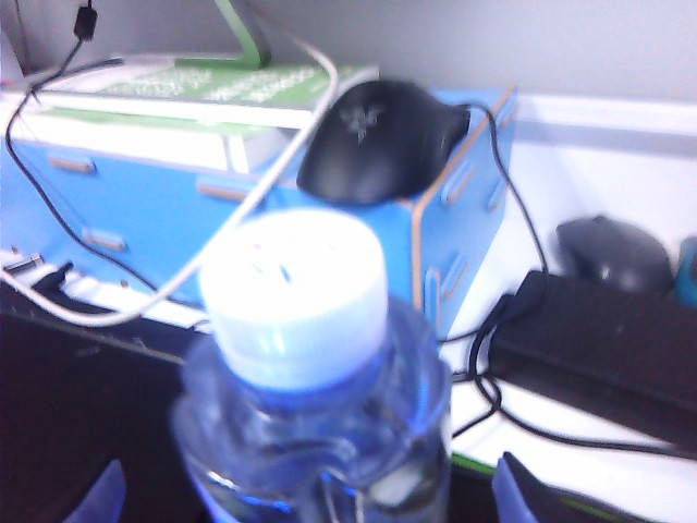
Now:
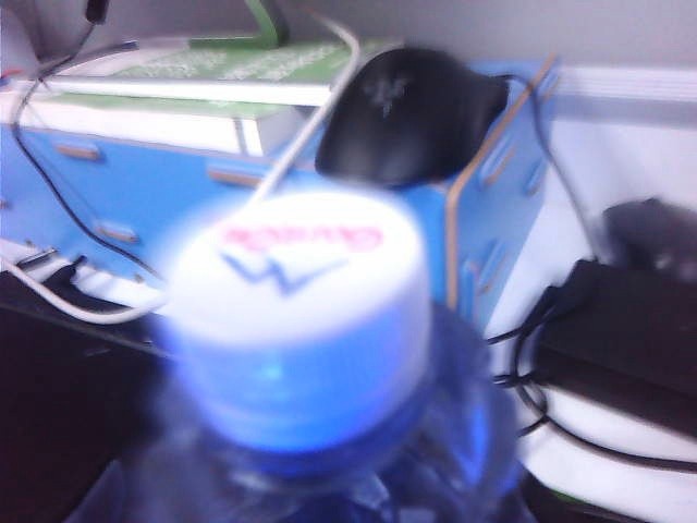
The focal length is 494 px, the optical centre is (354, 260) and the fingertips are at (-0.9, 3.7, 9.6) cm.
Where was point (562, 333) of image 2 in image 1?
[512, 334]
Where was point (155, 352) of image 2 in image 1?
[145, 352]
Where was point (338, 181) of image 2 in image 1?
[318, 198]
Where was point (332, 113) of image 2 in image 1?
[312, 138]
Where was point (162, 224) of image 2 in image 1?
[149, 233]
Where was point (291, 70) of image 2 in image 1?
[273, 92]
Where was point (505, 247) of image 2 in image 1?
[466, 259]
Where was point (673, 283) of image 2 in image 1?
[612, 291]
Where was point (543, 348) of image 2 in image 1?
[497, 347]
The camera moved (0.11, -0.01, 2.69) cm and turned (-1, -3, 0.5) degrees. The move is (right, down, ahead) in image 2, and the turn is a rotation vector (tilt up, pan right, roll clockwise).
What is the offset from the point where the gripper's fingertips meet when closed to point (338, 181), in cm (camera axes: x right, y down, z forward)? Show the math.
Same point in image 1: (318, 198)
Lens distortion: small
With the camera's turn undone = (318, 198) rotated by (1, 3, -0.5) degrees = (343, 190)
Shift in y = 190 - 181 = 9 px, too small to triangulate
Depth ≈ 21.3 cm
Right of the camera = (x - centre x) · depth / focal length = (338 - 354) · 21.3 / 494 = -0.7 cm
Down from the camera = (y - centre y) · depth / focal length = (181 - 260) · 21.3 / 494 = -3.4 cm
Offset = (right, down, depth) - fingertips = (-0.7, -3.4, 21.3) - (-0.9, 3.7, 9.6) = (0.2, -7.1, 11.7) cm
Between the fingers? no
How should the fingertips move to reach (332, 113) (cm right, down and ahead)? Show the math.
Same point in image 1: (312, 138)
Lens distortion: small
With the camera's turn undone = (312, 138) rotated by (1, 3, -0.5) degrees = (337, 129)
Shift in y = 129 - 113 = 16 px
Pixels from centre = 129 - 260 = -131 px
Depth = (focal length · move down - pixels from centre · move ahead) / shift = (494 · (-0.01) - (-131) · 2.69) / 16 = (-4.94 - (-352.39)) / 16 = 347.45 / 16 = 21.7 cm
Right of the camera = (x - centre x) · depth / focal length = (332 - 354) · 21.7 / 494 = -1.0 cm
Down from the camera = (y - centre y) · depth / focal length = (113 - 260) · 21.7 / 494 = -6.5 cm
Offset = (right, down, depth) - fingertips = (-1.0, -6.5, 21.7) - (-0.9, 3.7, 9.6) = (-0.1, -10.2, 12.1) cm
Between the fingers? no
